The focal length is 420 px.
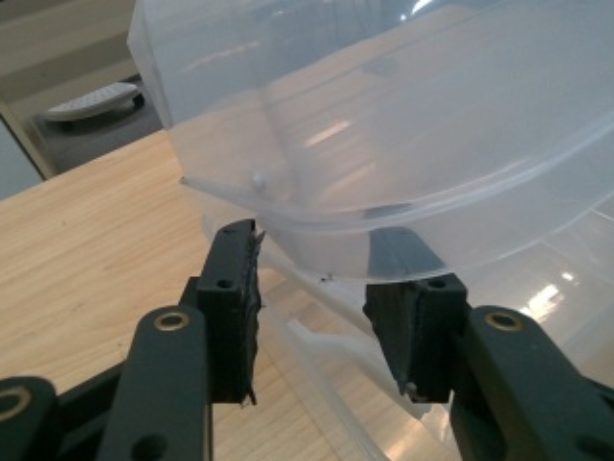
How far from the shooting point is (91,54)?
4.004ft

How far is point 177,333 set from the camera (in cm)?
6.5

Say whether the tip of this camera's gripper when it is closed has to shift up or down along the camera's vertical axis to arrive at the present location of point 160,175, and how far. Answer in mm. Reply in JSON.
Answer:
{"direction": "up", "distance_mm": 65}

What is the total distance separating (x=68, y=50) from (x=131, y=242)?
113.1 cm

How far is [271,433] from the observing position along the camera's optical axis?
235mm

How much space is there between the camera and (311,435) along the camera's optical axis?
0.764 feet

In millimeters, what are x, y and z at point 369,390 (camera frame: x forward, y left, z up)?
(247, -36, -94)

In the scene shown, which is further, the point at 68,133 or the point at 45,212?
the point at 68,133

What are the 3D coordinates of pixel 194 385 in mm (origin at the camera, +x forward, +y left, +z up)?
(54, 15, -20)

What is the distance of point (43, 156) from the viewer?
4.309 feet

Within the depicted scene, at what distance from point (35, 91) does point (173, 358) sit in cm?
143.8

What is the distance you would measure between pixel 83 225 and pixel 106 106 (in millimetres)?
1599

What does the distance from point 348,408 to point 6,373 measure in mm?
237

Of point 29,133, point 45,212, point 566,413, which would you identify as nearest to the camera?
point 566,413

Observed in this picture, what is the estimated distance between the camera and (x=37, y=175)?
1272 mm

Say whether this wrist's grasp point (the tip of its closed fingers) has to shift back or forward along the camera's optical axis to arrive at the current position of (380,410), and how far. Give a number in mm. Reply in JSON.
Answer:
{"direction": "forward", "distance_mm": 125}

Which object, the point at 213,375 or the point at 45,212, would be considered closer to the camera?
the point at 213,375

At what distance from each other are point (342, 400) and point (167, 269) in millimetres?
172

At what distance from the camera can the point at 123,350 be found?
0.28 m

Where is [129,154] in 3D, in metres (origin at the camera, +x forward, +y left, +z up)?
(0.458, 0.202, 0.086)

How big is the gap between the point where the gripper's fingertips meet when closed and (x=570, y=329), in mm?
227

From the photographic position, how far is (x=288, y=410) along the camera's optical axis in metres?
0.24

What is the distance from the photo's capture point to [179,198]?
393 mm

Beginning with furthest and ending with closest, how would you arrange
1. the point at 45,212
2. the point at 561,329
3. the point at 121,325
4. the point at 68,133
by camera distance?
1. the point at 68,133
2. the point at 45,212
3. the point at 121,325
4. the point at 561,329

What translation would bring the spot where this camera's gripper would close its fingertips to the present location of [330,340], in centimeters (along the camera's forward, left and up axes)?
(15.2, -1.5, -6.3)

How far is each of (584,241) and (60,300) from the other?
0.40 m
